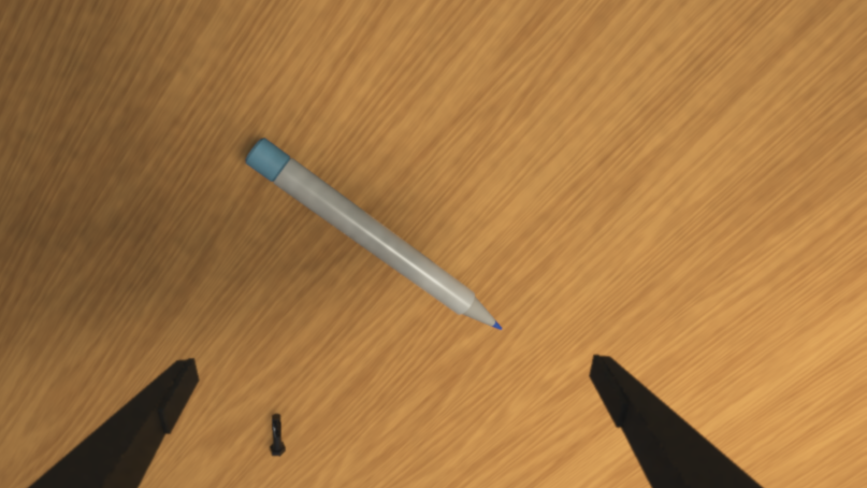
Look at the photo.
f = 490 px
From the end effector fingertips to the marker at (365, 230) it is 83 mm.
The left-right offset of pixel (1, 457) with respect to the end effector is 221 mm left.
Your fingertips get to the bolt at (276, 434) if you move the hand 66 mm left, 115 mm down and 87 mm forward.
